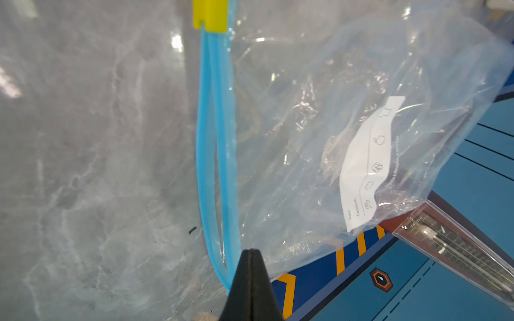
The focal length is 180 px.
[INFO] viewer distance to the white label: 0.169 meters.
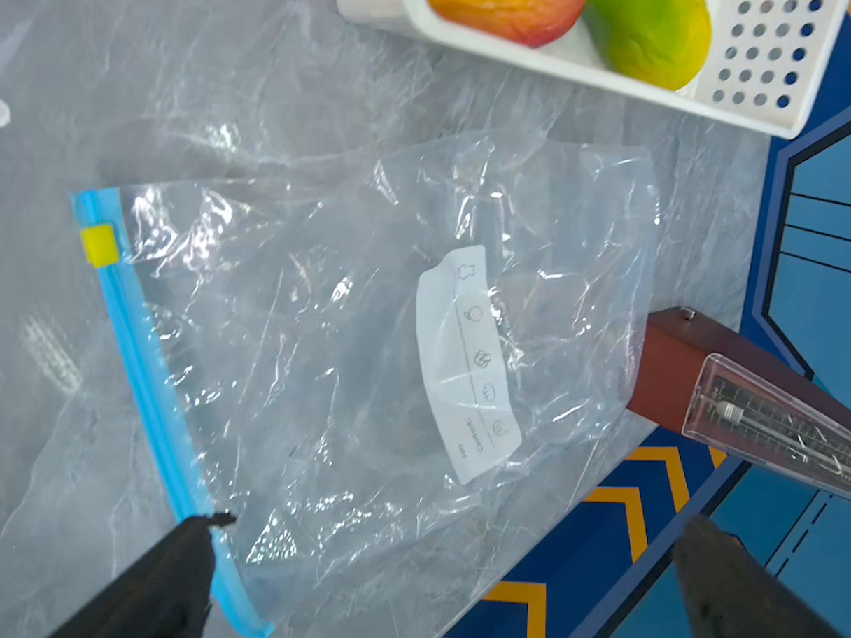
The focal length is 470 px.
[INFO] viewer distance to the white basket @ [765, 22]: 0.344 meters.
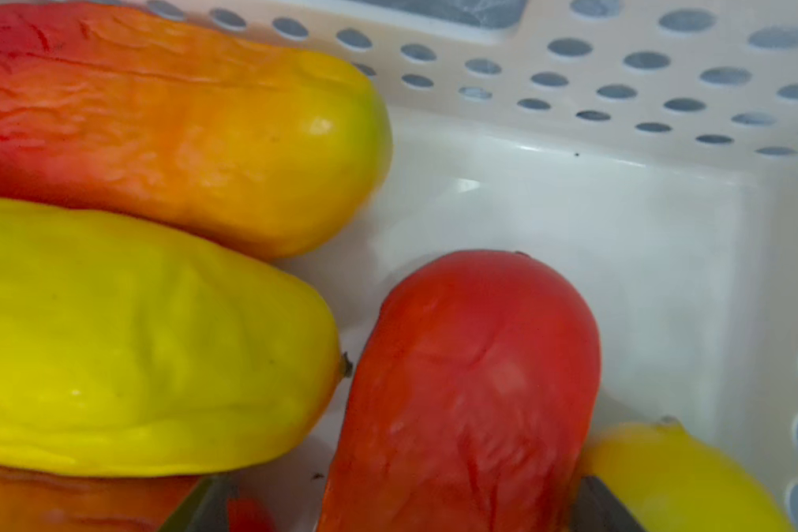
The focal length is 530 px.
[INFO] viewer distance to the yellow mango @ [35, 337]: 0.094 meters.
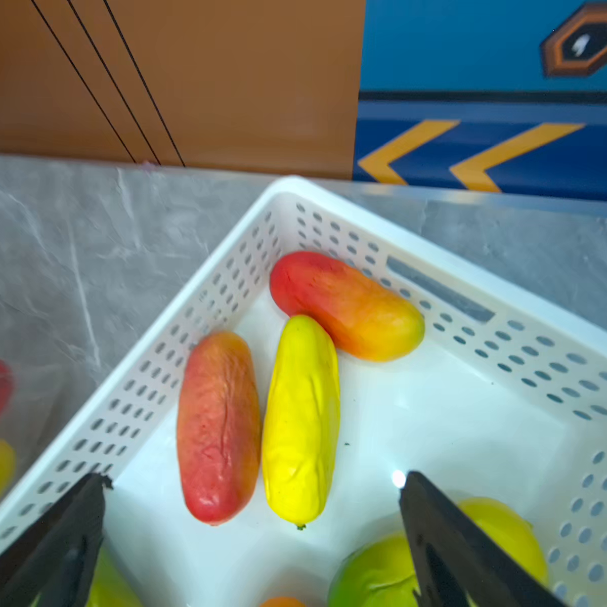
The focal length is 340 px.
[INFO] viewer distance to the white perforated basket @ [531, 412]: 0.228 meters.
